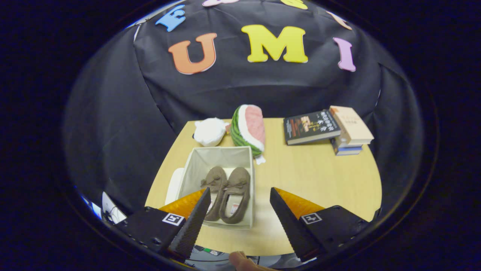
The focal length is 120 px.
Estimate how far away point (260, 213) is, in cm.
32.5
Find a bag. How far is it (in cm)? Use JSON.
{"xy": [209, 132], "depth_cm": 53.3}
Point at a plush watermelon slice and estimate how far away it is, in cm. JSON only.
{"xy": [248, 130], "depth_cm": 46.7}
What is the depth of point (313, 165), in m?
0.439
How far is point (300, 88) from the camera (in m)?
0.641
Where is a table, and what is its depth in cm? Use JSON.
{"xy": [319, 177], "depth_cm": 38.8}
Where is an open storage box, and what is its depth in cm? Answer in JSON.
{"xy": [220, 154], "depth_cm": 37.9}
